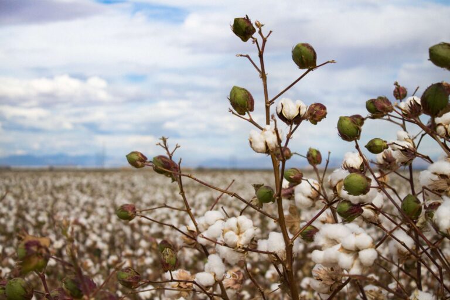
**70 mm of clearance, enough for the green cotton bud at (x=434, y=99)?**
yes

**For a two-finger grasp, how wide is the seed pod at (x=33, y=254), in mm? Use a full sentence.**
The real width of the seed pod at (x=33, y=254) is roughly 34 mm.

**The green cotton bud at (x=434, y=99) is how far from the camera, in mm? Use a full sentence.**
The estimated depth of the green cotton bud at (x=434, y=99) from the camera is 874 mm.

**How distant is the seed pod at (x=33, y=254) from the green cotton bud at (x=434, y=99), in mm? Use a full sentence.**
The estimated distance from the seed pod at (x=33, y=254) to the green cotton bud at (x=434, y=99) is 505 mm.

